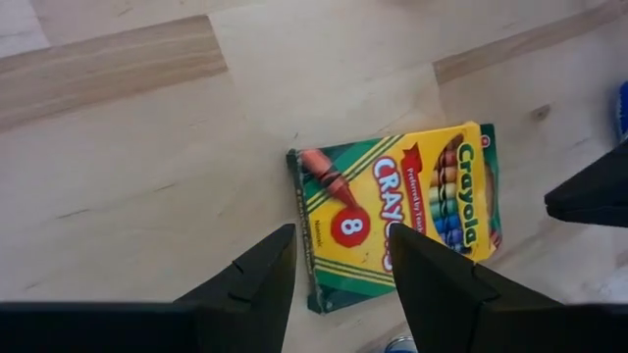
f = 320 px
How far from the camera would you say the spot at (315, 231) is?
Looks like 12.9 centimetres.
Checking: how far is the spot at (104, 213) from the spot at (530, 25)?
I'd say 22.7 centimetres.
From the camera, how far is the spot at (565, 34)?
The spot at (565, 34) sits about 18.5 centimetres away.
